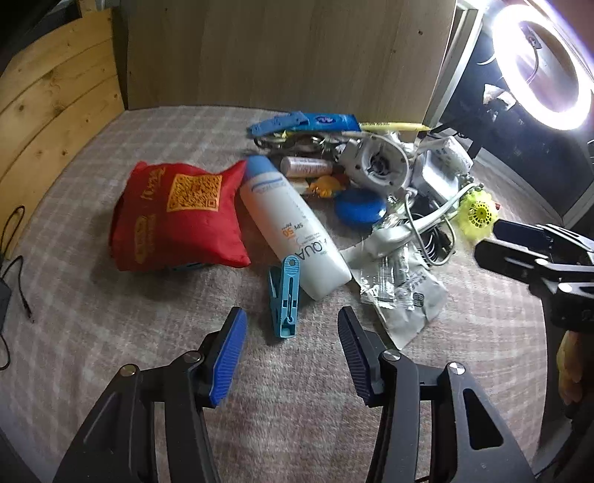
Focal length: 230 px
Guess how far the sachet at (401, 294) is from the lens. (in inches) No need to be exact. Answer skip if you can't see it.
About 7 inches.
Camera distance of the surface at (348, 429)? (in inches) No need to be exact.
About 5 inches.
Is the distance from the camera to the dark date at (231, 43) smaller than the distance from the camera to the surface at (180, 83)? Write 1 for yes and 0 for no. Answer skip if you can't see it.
skip
